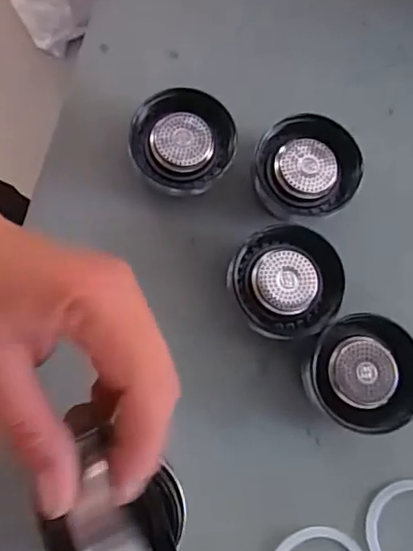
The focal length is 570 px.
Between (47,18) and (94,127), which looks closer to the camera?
(94,127)

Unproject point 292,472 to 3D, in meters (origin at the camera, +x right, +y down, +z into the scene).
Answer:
(0.050, 0.118, 0.366)

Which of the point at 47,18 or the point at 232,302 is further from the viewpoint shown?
the point at 47,18

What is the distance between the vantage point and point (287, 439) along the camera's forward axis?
14.47 inches

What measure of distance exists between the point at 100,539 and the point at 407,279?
0.861ft

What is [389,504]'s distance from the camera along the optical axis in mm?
370

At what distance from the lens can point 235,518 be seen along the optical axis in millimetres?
360

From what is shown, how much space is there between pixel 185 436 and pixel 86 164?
0.631 feet

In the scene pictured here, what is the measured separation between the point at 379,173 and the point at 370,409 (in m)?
0.159

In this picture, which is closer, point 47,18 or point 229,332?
point 229,332

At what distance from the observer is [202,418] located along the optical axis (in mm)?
367

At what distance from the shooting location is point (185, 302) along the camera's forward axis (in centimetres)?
36.9

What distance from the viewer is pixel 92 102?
0.389m

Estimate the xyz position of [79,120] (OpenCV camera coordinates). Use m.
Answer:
(-0.090, -0.109, 0.388)

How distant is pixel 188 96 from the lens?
1.204 ft

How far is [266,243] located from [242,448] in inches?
5.03

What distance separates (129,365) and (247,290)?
163mm

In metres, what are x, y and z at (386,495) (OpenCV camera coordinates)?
(0.106, 0.131, 0.371)

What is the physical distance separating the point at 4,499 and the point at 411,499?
0.246 meters

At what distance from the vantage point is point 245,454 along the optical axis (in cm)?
36.6

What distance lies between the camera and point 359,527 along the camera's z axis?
14.41 inches
